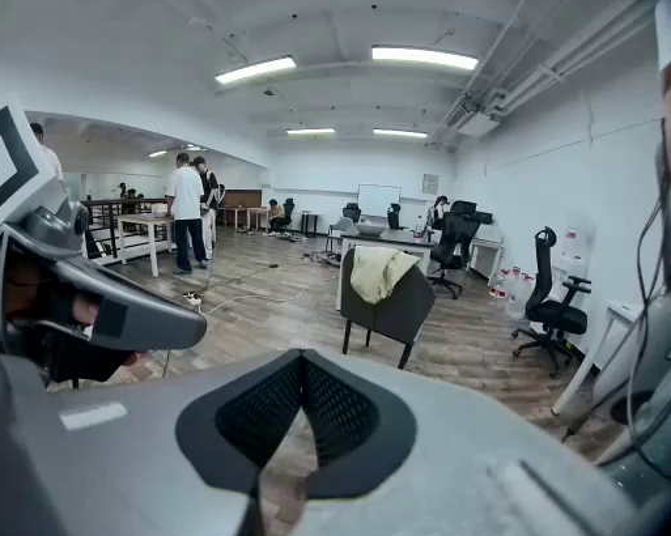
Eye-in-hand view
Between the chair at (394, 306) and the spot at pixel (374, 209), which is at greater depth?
The spot at pixel (374, 209).
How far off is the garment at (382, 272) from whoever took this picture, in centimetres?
About 71.3 centimetres.
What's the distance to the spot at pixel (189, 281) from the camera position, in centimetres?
About 193.5 centimetres.
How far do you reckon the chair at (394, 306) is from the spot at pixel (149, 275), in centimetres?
About 275.2 centimetres.
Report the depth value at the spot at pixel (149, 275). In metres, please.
About 1.845 metres.
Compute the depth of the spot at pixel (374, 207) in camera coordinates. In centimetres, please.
About 548.0 centimetres.
